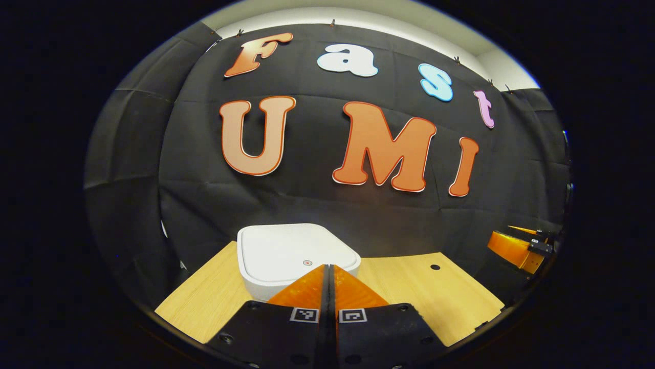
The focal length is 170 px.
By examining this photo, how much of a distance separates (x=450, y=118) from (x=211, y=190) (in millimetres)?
1118

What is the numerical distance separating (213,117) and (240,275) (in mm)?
751

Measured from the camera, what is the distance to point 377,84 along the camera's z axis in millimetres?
493

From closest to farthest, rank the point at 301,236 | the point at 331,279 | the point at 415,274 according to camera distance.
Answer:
the point at 331,279
the point at 301,236
the point at 415,274

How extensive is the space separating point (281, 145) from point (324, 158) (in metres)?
0.162

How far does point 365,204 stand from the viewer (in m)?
0.629

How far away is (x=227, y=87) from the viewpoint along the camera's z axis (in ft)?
1.518

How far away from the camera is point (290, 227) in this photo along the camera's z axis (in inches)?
16.24

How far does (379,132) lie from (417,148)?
173mm

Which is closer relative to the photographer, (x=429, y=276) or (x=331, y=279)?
(x=331, y=279)

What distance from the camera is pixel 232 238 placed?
2.406ft

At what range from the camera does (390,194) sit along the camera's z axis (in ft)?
2.023

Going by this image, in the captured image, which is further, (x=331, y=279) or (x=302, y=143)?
(x=302, y=143)

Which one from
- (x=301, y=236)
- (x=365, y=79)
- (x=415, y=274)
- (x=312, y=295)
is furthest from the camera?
(x=415, y=274)

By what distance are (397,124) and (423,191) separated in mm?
336

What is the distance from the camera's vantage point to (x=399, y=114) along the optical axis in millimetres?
526

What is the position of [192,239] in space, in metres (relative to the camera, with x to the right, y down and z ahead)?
(-0.712, 0.294, 0.615)

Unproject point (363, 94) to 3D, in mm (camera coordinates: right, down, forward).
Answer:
(135, -404, 503)

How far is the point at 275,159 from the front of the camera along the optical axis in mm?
554

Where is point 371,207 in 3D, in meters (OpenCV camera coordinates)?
(0.178, 0.078, 0.634)

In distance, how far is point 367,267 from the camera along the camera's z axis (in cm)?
66.4

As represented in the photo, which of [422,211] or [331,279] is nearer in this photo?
[331,279]

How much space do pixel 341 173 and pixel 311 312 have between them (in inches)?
20.90
